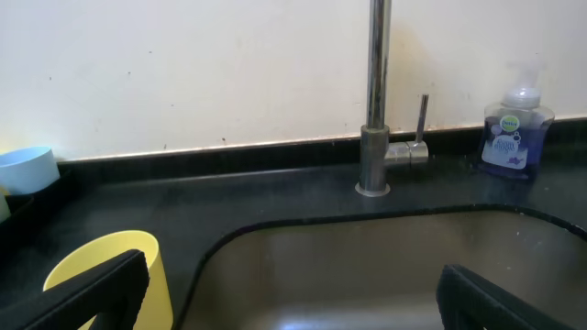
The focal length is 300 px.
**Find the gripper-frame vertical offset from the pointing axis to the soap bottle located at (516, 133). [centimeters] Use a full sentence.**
The gripper's vertical error to the soap bottle located at (516, 133), expressed in its own frame, is 7 cm down.

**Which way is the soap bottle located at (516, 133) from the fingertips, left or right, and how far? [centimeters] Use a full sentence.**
The lateral offset of the soap bottle located at (516, 133) from the gripper fingertips is 29 cm to the right.

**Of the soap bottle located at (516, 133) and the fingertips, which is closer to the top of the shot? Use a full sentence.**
The soap bottle located at (516, 133) is closer to the top edge than the fingertips.

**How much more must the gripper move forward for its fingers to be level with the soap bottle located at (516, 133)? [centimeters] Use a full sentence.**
The remaining forward travel before the fingers are even with the soap bottle located at (516, 133) is 31 cm.

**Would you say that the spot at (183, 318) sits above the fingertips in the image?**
No.

